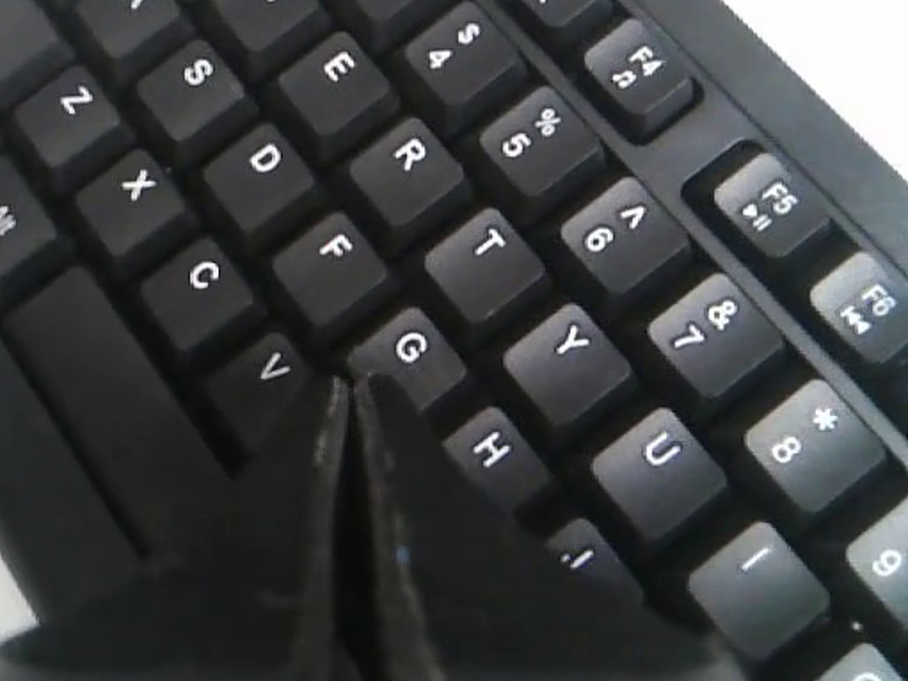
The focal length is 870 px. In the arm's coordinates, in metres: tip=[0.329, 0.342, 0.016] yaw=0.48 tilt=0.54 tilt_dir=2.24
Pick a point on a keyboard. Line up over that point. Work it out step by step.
Keyboard: pixel (306, 82)
Spot straight below the gripper: (354, 478)
Gap right in the image ≈ -0.009 m
Gap up in the image ≈ 0.062 m
Image right, in the arm's axes = (cos(yaw), sin(yaw)) = (cos(0.48), sin(0.48)) = (0.887, 0.462)
Image up, in the arm's axes = (-sin(yaw), cos(yaw)) = (-0.462, 0.887)
Move = gap right · image right + gap up · image up = -0.009 · (0.887, 0.462) + 0.062 · (-0.462, 0.887) = (-0.037, 0.051) m
Goal = tip + move = (0.329, 0.342) + (-0.037, 0.051) = (0.292, 0.393) m
Distance to move = √((-0.037)² + 0.051²) = 0.063 m
Lined up to begin with (within 0.02 m)? 0.063 ≥ 0.02, so no
